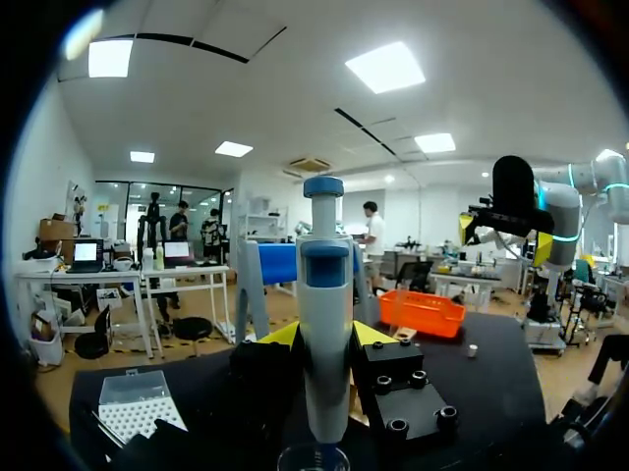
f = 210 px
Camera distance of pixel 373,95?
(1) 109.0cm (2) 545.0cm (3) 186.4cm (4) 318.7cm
(3) 186.4cm
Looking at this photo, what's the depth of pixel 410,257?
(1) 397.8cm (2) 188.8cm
(1) 397.8cm
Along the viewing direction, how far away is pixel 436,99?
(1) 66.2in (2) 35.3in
(1) 66.2in
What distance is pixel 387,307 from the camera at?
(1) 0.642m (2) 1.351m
(1) 0.642m
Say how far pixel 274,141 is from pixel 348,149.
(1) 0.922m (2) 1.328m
(2) 1.328m
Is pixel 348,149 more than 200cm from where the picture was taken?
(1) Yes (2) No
(1) Yes
